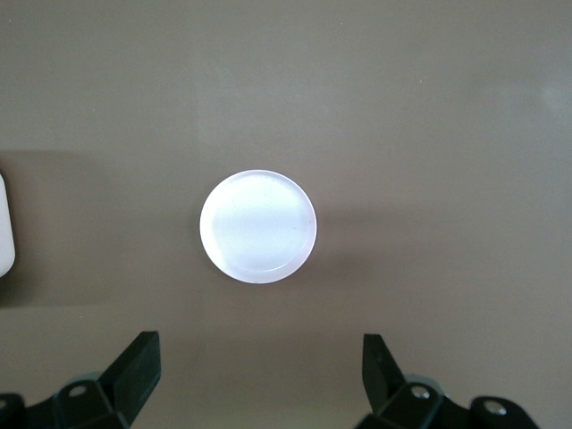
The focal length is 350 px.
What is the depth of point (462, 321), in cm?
60.8
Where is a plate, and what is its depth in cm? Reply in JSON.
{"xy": [259, 227], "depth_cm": 56.6}
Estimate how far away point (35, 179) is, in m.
0.545
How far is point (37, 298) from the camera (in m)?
0.579
